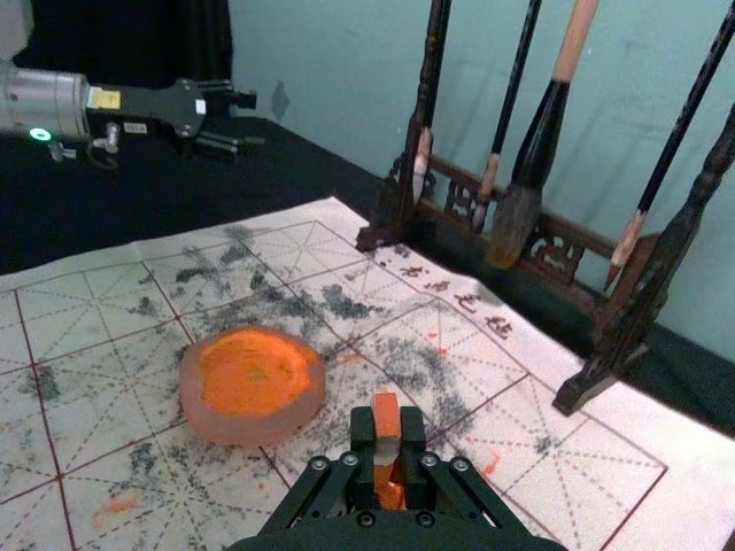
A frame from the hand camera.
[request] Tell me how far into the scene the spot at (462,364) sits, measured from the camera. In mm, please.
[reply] approx. 339 mm
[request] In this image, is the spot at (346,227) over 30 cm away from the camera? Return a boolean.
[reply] true
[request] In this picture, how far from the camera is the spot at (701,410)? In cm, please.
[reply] approx. 32.1 cm
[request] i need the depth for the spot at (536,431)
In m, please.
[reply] approx. 0.295 m
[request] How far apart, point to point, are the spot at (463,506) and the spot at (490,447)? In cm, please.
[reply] approx. 18.0 cm
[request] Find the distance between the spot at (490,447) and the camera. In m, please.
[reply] approx. 0.282 m
